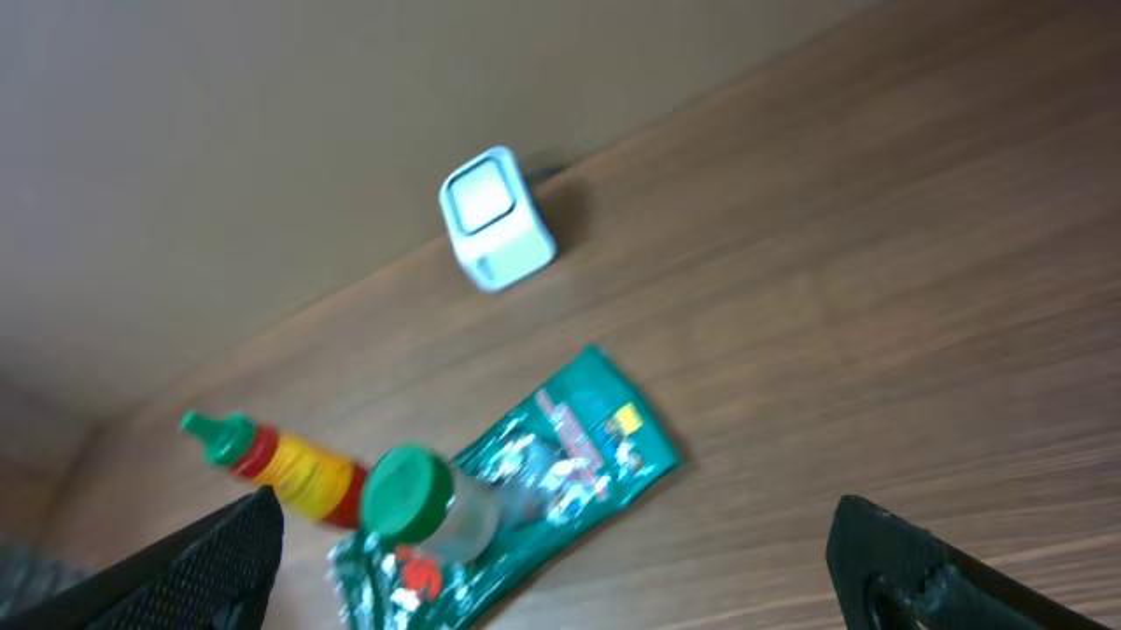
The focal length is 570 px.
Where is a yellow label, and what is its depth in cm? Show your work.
Pixel: (309, 473)
Opposite edges: (271, 457), (343, 495)
Apparent size = √((343 − 271)² + (495 − 457)²) = 81 px
Physical size ≈ 6.7 cm
Depth = focal length × physical size / apparent size = 570 × 6.7 / 81 = 47.1 cm
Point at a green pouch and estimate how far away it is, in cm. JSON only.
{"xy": [585, 417], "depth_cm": 43.3}
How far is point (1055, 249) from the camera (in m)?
0.35
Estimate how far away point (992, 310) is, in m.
0.35
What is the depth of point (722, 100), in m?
0.60
